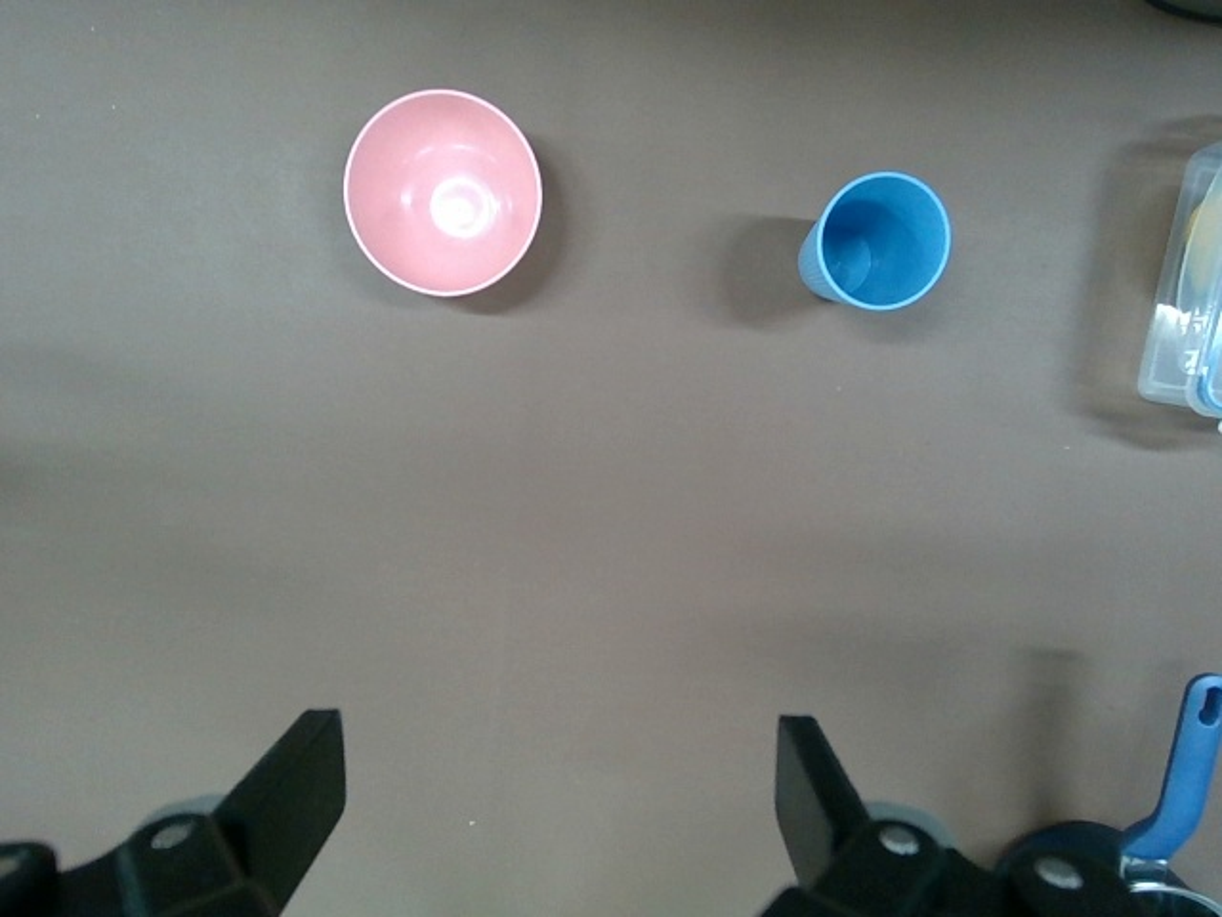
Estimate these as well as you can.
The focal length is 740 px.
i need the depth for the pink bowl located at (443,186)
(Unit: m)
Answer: about 0.540 m
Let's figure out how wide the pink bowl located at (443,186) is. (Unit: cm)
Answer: about 13.5 cm
